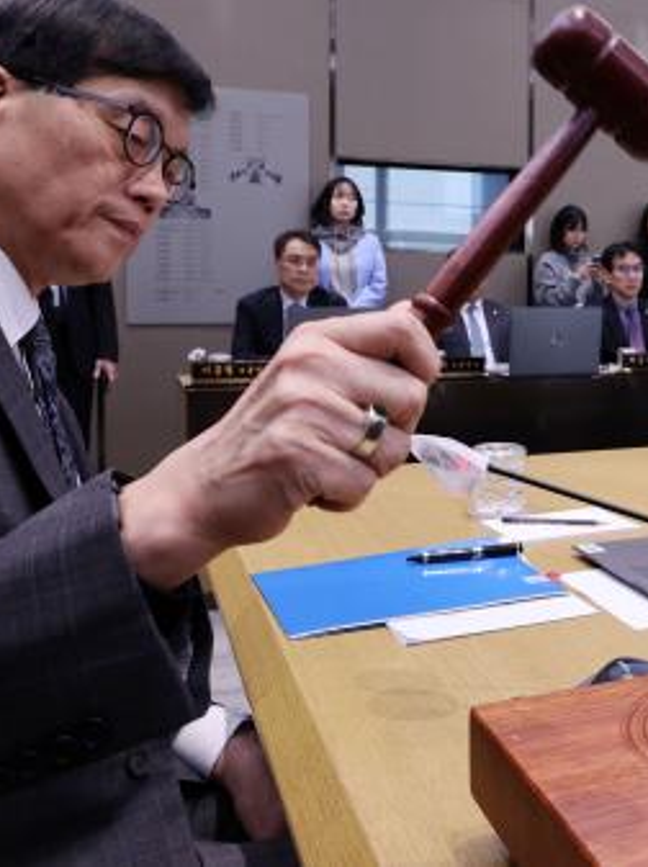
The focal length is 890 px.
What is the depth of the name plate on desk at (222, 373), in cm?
332.6
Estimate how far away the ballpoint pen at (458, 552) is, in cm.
126.4
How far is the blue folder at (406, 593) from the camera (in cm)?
113.8
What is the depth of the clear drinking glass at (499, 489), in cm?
156.4
